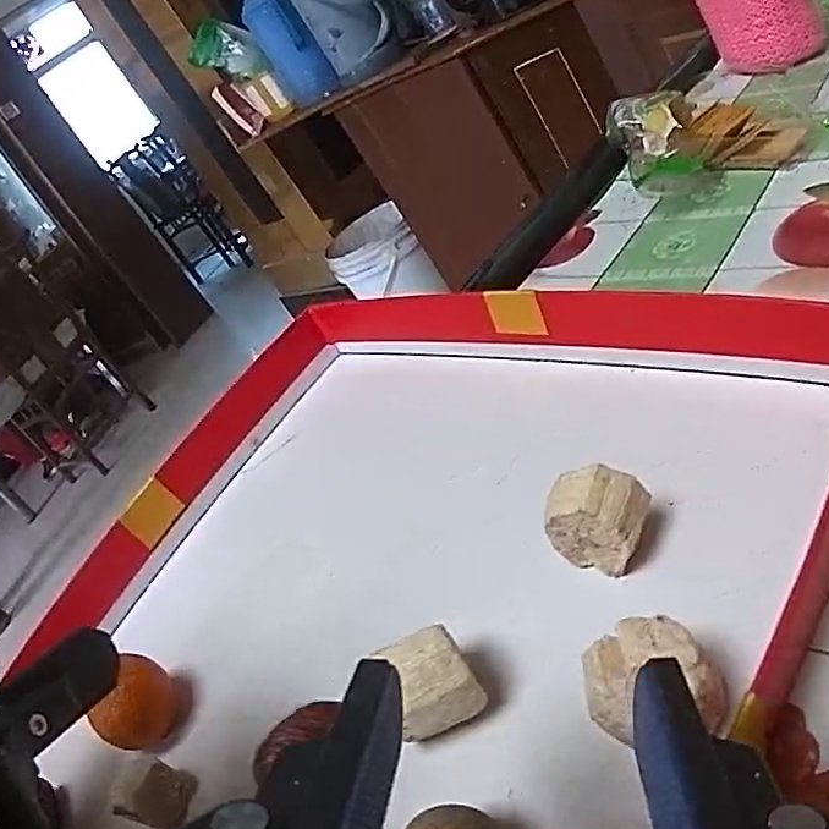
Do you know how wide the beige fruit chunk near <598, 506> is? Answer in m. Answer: That'd be about 0.025 m.
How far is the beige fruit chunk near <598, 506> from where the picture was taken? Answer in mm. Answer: Its depth is about 183 mm.
